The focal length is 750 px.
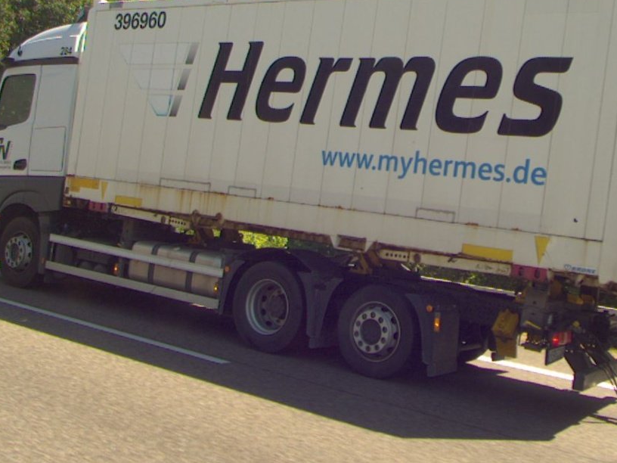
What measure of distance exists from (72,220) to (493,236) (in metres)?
7.15

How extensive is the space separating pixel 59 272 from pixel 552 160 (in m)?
6.78

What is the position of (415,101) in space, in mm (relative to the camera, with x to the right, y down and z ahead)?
(1075, -1243, 7363)

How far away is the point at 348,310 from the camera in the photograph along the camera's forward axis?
25.9 ft

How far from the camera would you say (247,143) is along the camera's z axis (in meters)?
8.58

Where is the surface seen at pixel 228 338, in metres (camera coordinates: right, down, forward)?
(-0.92, 1.20, 8.83)

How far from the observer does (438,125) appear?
7.18m

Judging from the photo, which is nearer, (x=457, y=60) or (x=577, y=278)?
(x=577, y=278)

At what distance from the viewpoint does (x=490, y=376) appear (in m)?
6.89

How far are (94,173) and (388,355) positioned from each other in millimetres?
4810

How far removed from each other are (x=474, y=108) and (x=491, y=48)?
0.56m

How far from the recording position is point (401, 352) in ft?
25.2

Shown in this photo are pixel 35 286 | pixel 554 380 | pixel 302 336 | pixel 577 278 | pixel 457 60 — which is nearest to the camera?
pixel 577 278

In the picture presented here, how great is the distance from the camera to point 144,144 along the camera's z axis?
953 centimetres

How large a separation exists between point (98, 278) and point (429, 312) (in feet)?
15.4

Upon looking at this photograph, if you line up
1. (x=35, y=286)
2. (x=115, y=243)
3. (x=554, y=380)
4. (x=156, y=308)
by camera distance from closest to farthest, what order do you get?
(x=554, y=380) < (x=115, y=243) < (x=156, y=308) < (x=35, y=286)

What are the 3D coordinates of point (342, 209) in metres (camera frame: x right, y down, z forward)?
(0.37, -0.22, 7.74)

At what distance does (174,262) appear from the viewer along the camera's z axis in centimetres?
913

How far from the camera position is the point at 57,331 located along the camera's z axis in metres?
8.03

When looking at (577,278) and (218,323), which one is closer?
(577,278)

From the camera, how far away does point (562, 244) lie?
643 centimetres

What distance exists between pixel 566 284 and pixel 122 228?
668cm

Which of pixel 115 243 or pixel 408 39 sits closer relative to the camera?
pixel 408 39
